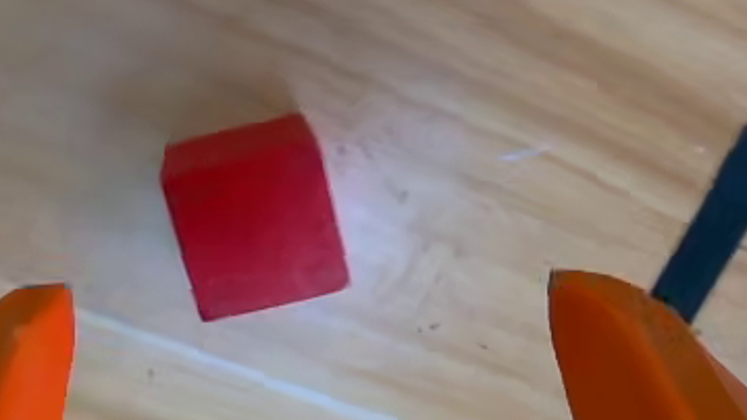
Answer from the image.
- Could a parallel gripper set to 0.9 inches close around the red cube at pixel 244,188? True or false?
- false
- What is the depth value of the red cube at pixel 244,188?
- 197 millimetres
